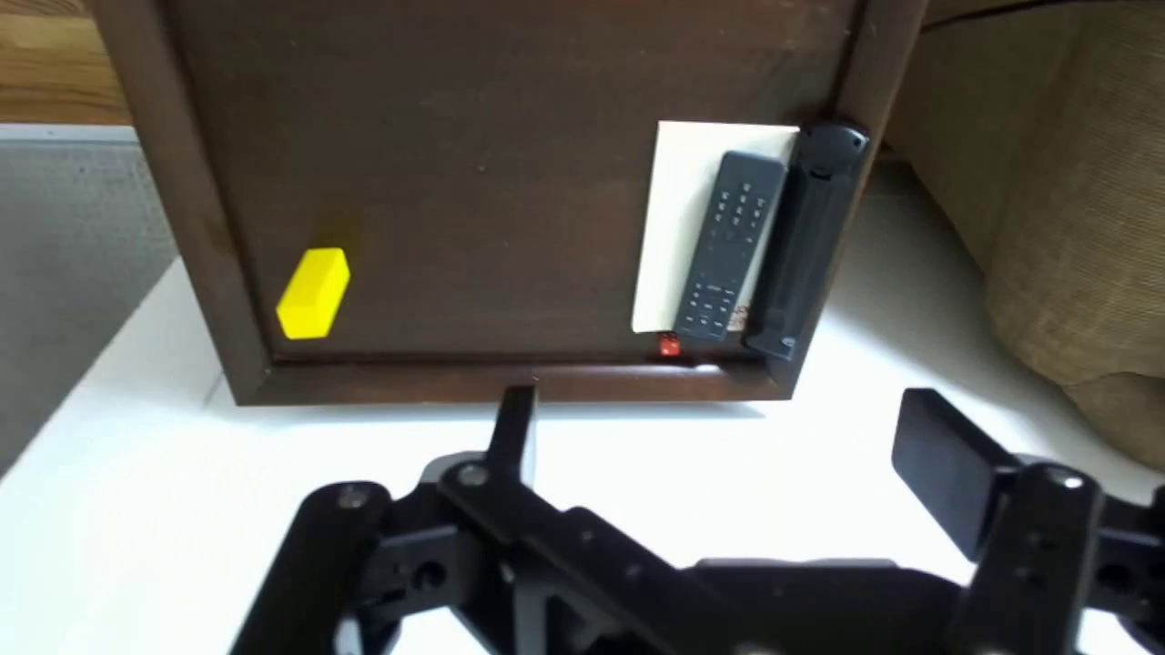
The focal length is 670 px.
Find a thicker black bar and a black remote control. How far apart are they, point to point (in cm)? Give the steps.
Thicker black bar: pixel (813, 241), depth ≈ 50.7 cm
Black remote control: pixel (733, 241), depth ≈ 51.0 cm
Offset across the image ≈ 6.0 cm
Depth offset = 51.0 − 50.7 = 0.3 cm
Straight-line distance = √(offset across the image² + depth offset²) = √(6.0² + 0.3²) = 6.0 cm
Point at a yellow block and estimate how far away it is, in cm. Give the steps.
Pixel: (315, 293)
Opposite edges: (295, 339), (331, 248)
Span in pixels = √((331 − 295)² + (339 − 248)²) = 98 px
Actual span ≈ 7.7 cm
Distance = focal length × actual span ÷ span in pixels = 670 × 7.7 ÷ 98 = 52.6 cm
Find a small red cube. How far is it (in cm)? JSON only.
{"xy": [670, 344], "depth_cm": 59.2}
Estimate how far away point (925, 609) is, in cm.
8.6
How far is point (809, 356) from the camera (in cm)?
72.9
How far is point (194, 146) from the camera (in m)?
0.459
